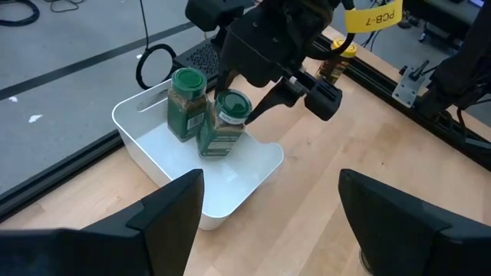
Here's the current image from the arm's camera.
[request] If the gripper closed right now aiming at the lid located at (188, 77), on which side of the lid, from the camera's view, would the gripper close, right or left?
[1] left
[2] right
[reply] 2
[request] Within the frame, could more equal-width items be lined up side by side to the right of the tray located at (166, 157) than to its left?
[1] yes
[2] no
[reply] 1
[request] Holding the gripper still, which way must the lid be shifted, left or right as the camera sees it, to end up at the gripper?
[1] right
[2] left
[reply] 1
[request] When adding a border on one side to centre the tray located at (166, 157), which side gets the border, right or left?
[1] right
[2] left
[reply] 2
